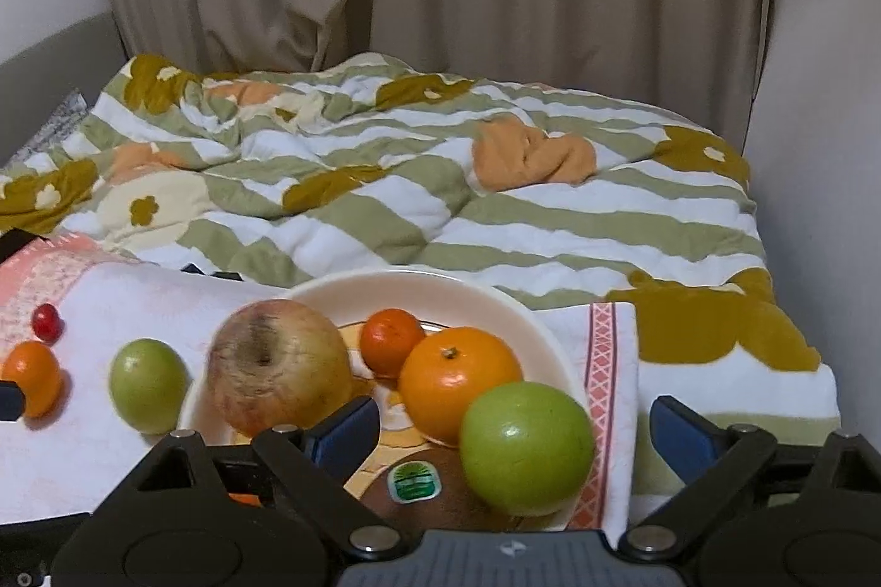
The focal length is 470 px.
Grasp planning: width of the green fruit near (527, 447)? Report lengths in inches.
1.9 in
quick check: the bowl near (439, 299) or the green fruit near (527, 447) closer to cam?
the green fruit
